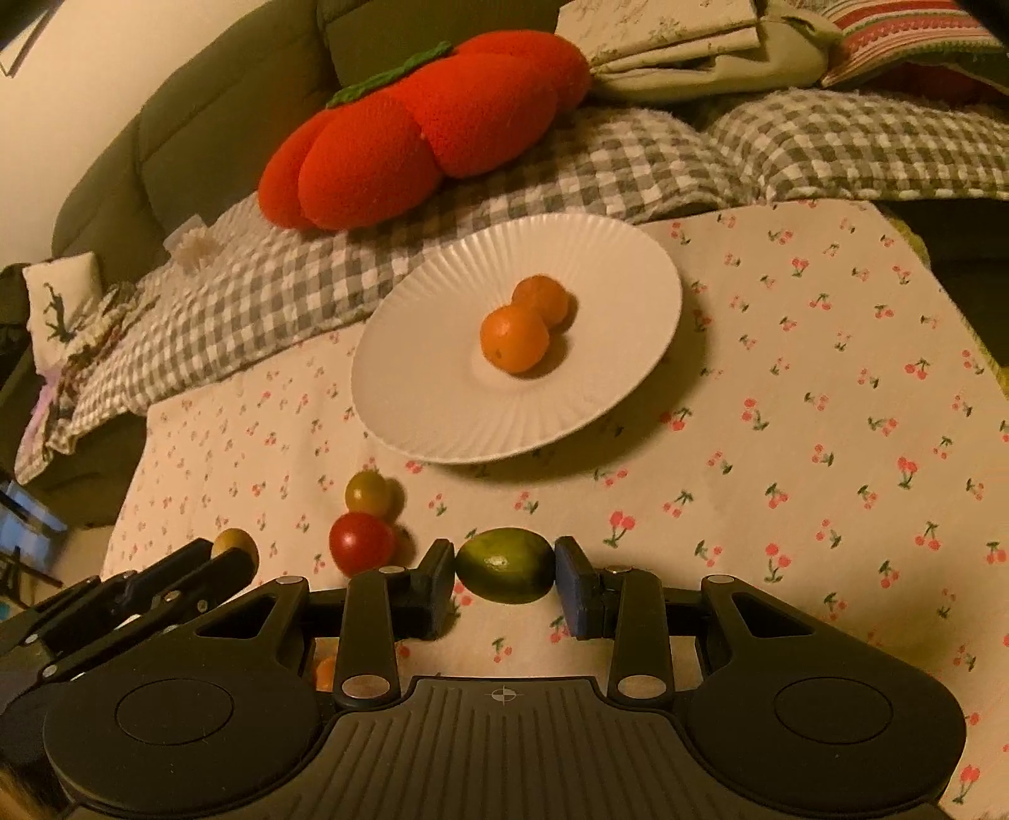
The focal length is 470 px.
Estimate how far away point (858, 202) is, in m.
0.25
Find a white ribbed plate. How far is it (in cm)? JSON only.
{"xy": [429, 378], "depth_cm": 30.3}
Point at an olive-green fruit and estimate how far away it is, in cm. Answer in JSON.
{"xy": [367, 492], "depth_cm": 26.1}
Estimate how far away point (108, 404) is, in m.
0.52
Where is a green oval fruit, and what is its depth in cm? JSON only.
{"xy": [504, 566], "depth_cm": 13.0}
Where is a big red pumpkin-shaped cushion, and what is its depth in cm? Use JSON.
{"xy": [416, 125], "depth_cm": 30.9}
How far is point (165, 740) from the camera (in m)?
0.04
